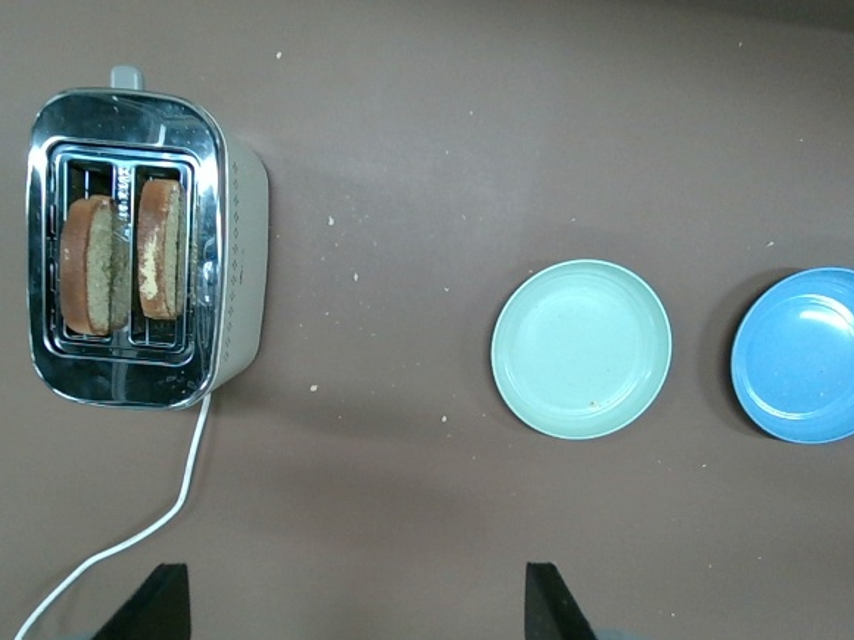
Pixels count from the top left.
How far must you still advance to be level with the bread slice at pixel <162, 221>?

24.7 centimeters

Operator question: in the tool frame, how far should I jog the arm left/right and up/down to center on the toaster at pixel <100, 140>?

21.2 centimeters left, then 20.3 centimeters up

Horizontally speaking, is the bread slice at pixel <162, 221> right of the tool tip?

nope

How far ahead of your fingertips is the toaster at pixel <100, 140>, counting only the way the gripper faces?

28.0 centimeters

